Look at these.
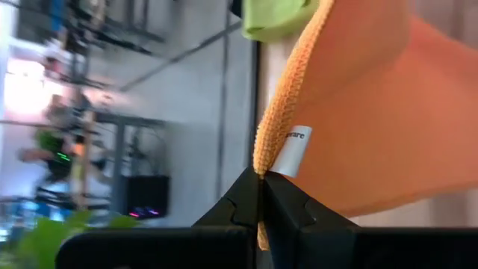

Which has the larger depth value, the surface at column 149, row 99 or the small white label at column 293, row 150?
surface at column 149, row 99
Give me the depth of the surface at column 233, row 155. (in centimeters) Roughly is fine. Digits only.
203
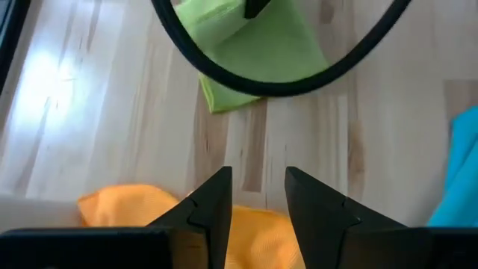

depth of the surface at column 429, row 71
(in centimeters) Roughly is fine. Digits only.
26
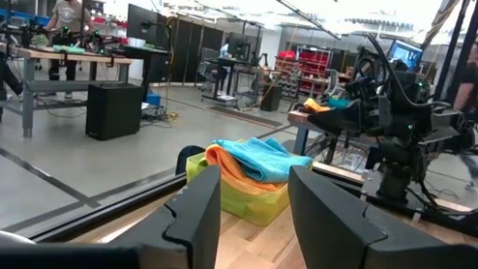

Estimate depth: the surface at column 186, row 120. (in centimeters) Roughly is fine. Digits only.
460
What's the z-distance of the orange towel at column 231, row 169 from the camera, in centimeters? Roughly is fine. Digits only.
57
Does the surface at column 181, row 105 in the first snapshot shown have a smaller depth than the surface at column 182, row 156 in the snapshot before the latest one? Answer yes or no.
No.
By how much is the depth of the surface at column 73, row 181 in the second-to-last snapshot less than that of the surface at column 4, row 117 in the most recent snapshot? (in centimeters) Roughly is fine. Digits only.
313
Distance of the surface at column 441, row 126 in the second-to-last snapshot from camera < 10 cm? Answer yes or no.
No.
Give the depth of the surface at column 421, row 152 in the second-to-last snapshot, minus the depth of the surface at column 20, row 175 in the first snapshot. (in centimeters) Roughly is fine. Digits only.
-285
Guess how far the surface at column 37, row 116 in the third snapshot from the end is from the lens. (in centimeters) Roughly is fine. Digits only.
331
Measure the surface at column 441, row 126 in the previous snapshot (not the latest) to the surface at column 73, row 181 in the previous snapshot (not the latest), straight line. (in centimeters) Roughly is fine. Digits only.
43
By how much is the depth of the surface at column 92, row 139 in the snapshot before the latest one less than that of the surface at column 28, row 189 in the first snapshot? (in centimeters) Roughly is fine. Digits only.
278
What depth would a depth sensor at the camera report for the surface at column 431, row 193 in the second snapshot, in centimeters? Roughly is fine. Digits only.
23
